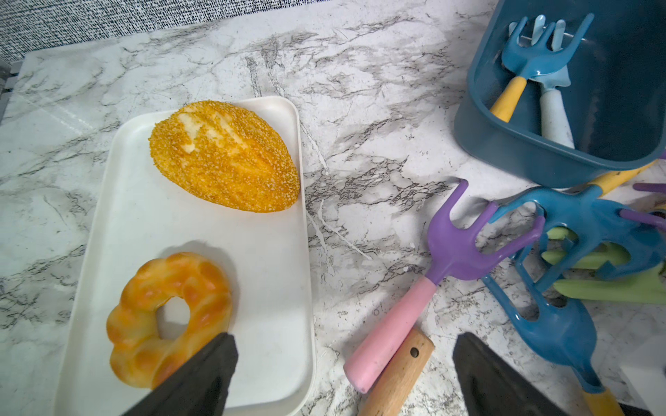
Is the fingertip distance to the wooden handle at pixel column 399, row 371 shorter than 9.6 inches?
yes

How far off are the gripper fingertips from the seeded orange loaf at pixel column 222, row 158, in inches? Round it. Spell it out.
seven inches

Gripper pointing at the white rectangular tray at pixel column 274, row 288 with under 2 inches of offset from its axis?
no

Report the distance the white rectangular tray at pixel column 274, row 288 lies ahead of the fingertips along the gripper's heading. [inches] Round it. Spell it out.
four inches

